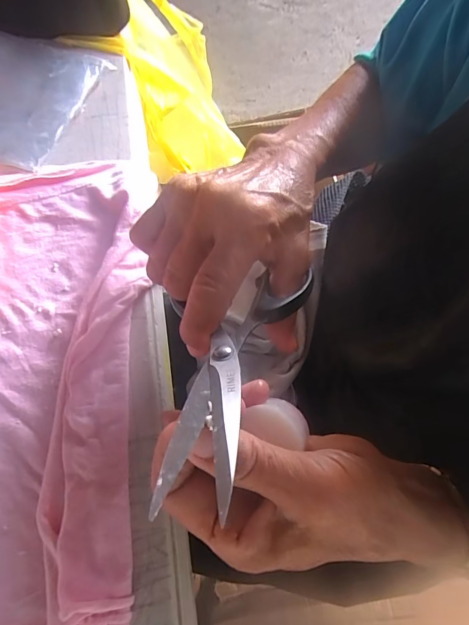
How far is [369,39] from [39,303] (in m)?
1.710

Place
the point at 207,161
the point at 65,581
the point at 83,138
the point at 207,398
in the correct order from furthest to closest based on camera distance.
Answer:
the point at 207,161, the point at 83,138, the point at 65,581, the point at 207,398

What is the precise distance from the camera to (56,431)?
0.711 ft

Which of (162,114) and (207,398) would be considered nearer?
(207,398)

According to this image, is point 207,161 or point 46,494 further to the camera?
point 207,161

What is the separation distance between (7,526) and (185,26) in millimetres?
449

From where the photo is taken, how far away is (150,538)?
200mm

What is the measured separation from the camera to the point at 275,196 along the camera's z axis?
20.4 cm

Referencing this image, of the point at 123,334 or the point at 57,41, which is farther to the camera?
the point at 57,41

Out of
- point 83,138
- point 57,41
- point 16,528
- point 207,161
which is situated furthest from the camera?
point 207,161

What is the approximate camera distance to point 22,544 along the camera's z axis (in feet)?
0.636

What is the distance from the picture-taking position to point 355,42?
150.4 cm

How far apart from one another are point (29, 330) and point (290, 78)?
1469 millimetres

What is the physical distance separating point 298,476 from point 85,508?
0.421ft

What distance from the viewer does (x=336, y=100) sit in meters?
0.294

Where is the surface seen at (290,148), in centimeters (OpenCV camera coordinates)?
(3.4, -9.7, 24.2)

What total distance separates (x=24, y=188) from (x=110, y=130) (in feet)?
0.288

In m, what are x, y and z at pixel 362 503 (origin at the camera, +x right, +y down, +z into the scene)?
(0.049, 0.074, 0.140)

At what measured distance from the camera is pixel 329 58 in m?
1.477

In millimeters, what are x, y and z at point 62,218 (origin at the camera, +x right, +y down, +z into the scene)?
(-129, -67, 286)

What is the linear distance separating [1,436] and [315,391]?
27.1cm

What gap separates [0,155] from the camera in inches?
12.51

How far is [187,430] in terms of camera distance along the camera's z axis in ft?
0.463
